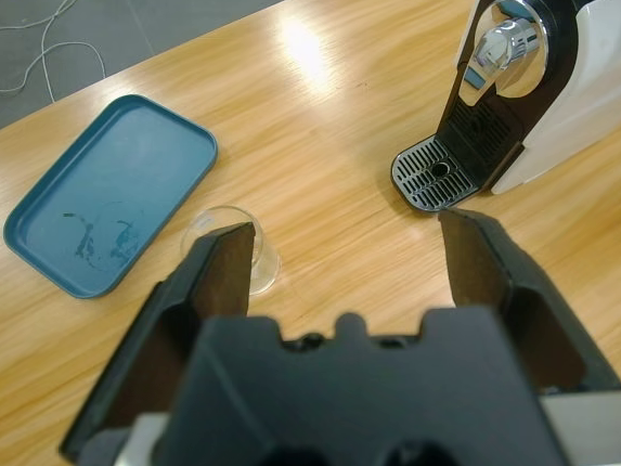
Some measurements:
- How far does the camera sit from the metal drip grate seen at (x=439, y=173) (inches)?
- 14.2 inches
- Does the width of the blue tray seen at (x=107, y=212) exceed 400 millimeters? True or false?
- false
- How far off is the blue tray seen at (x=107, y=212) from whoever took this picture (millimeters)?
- 380 millimeters
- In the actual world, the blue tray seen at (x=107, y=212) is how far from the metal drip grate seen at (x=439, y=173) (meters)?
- 0.389 meters
